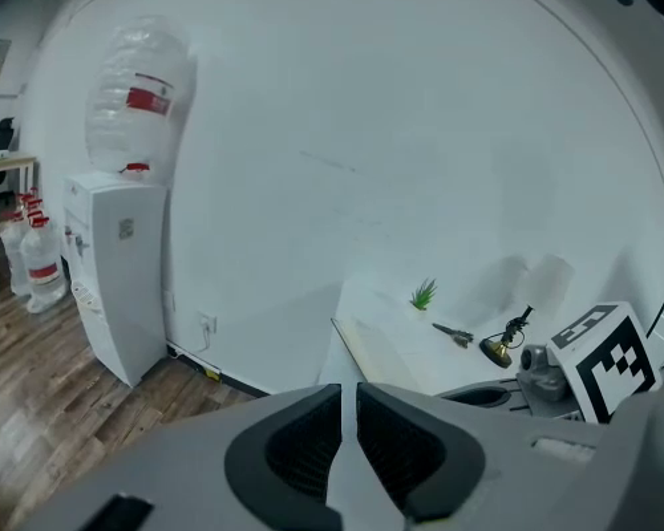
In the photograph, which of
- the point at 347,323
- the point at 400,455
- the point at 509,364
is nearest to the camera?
the point at 400,455

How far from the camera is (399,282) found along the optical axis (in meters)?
0.591

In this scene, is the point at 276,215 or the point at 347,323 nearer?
the point at 347,323

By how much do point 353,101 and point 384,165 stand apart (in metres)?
0.197

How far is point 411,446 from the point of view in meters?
0.055

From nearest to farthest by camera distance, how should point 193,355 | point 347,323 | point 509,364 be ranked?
point 347,323
point 509,364
point 193,355

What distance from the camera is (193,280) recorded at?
686mm

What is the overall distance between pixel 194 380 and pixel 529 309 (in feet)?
4.701

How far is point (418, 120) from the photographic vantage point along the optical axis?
0.451 metres

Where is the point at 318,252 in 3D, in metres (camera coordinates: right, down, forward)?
(-0.042, -0.038, 0.596)

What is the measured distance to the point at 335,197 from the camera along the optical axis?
1.787ft

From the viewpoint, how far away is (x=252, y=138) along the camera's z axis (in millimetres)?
524

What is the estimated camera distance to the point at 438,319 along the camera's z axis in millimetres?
601

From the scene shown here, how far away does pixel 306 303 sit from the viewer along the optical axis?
65.1 cm

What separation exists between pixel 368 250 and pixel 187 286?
0.685m

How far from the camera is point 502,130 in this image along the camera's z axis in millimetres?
411

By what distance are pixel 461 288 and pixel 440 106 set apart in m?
0.551

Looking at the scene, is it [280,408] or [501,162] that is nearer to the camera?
[280,408]

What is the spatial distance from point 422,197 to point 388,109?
0.848 ft

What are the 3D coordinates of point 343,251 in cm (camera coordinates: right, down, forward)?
(3.3, -4.1, 58.6)

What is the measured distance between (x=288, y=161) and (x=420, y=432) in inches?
24.13

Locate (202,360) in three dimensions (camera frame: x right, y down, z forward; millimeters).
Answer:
(-624, 437, 815)

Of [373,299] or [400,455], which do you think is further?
[373,299]
